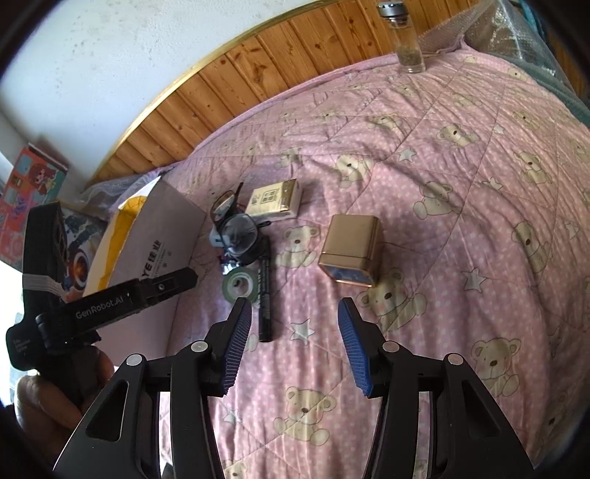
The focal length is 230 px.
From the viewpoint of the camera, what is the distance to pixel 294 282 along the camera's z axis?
250mm

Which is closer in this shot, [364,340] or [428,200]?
[364,340]

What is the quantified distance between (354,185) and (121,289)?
26.8cm

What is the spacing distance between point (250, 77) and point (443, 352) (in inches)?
26.89

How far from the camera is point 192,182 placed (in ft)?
1.740

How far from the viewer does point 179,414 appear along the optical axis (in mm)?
44

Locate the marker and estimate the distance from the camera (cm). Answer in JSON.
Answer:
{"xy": [264, 299], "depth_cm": 24.6}

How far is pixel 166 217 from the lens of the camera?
1.071 feet

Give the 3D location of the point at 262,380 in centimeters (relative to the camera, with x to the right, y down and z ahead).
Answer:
(-3.1, 14.2, 20.7)

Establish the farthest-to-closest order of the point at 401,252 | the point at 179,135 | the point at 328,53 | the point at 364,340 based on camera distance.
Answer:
the point at 179,135
the point at 328,53
the point at 401,252
the point at 364,340

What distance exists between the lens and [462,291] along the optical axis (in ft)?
0.517

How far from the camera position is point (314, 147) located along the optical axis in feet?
1.162

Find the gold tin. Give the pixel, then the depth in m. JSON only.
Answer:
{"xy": [349, 250], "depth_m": 0.186}

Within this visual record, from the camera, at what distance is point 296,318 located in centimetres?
22.7

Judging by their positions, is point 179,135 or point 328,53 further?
point 179,135

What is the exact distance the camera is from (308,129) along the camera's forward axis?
0.396m

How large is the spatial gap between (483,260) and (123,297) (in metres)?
0.286

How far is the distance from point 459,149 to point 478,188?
0.071m

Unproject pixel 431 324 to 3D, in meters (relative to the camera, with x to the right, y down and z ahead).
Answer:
(0.120, 0.069, 0.160)
